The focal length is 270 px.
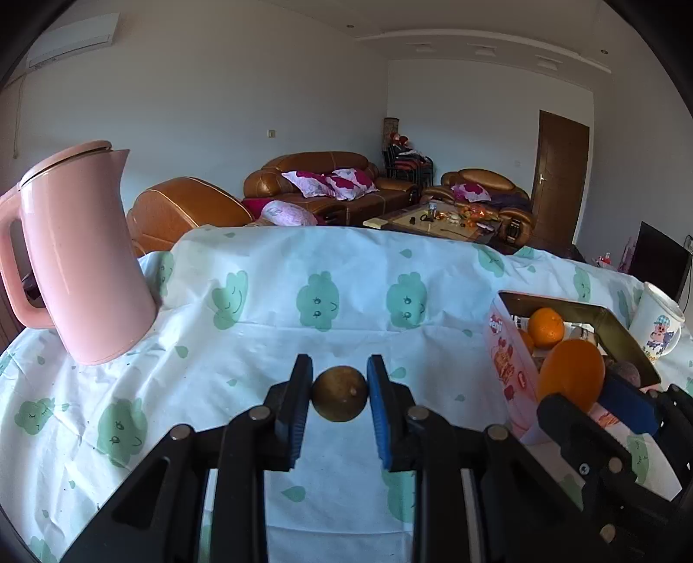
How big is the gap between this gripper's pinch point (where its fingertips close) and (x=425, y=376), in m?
0.108

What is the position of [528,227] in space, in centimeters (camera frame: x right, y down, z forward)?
(231.6, -84.5, 255.3)

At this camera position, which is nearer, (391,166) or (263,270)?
(263,270)

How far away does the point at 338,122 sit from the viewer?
3050 millimetres

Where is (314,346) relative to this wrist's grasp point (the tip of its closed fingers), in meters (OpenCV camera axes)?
(-0.021, 0.011, 0.105)

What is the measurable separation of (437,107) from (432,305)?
461.2 cm

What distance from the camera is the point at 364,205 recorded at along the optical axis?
2446mm

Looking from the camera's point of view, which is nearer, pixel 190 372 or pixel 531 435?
pixel 531 435

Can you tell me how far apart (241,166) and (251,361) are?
2.598m

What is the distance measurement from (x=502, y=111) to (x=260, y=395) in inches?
185.02

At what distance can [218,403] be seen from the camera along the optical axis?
17.4cm

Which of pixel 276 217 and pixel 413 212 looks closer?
pixel 276 217

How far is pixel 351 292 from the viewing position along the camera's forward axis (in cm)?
27.8

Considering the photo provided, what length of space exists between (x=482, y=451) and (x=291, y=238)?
0.276 meters

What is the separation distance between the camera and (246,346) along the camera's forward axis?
0.232m

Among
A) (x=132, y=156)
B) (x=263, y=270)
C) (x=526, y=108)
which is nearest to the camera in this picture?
(x=263, y=270)

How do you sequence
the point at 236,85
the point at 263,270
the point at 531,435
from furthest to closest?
the point at 236,85 → the point at 263,270 → the point at 531,435

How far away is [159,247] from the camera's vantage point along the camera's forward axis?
1.154m

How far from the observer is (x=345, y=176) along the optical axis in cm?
277.1

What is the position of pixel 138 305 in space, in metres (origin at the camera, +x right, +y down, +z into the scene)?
(-0.221, 0.010, 0.231)

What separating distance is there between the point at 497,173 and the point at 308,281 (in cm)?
418.8

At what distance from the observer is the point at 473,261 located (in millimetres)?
279

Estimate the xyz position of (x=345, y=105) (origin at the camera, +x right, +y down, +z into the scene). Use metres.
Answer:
(0.102, -2.674, 3.025)

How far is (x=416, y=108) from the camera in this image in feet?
11.539

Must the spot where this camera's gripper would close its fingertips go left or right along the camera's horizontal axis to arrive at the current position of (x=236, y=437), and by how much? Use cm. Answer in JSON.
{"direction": "left", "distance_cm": 2.9}

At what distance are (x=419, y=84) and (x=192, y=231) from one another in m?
4.836

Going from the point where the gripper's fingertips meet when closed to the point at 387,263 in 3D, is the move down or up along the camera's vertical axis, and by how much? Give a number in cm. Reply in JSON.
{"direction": "up", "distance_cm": 7.0}
